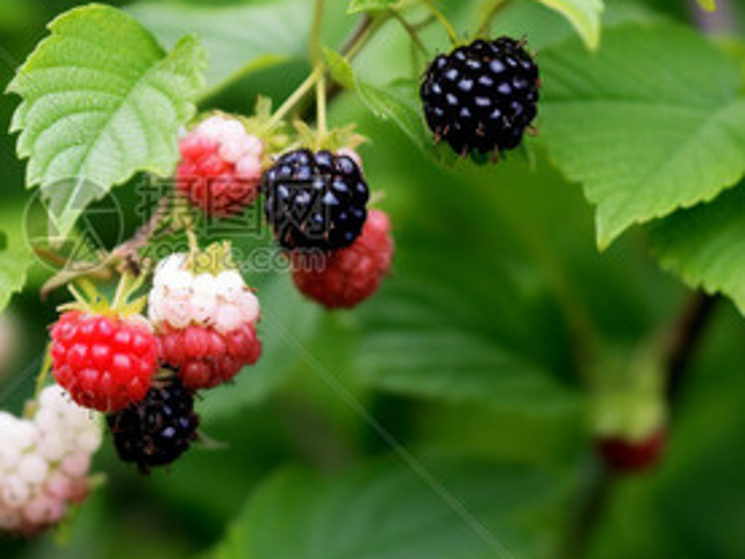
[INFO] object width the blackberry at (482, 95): 1.8 cm
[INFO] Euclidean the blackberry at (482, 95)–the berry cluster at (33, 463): 9.0 cm
